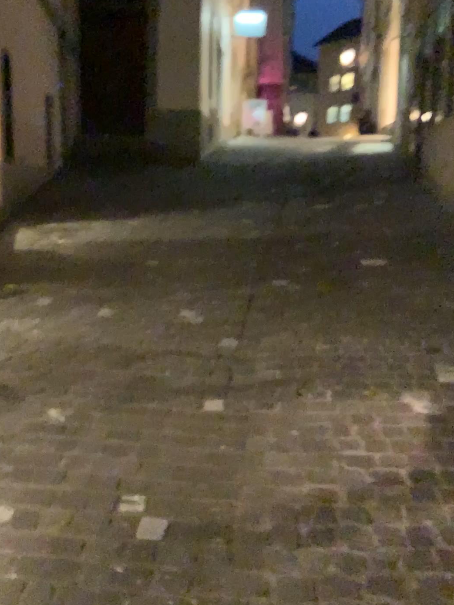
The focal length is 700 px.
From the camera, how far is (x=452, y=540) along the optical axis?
207 cm

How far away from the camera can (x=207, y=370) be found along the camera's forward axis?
10.9 ft

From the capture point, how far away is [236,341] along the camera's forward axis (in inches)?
144

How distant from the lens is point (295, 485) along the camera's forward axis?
238cm

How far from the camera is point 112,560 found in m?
2.01

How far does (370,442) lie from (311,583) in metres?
0.81

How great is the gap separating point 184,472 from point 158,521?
0.29 metres

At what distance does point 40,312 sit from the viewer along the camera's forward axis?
4.00m

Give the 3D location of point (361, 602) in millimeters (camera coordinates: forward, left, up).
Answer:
(1838, -346, -776)

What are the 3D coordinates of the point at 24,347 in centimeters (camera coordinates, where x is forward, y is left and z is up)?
(348, 101, -23)

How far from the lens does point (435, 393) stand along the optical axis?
119 inches

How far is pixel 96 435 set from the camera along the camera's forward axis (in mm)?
2687

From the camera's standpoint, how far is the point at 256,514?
2.23m

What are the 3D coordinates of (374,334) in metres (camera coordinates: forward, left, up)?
(3.72, -0.77, -0.17)
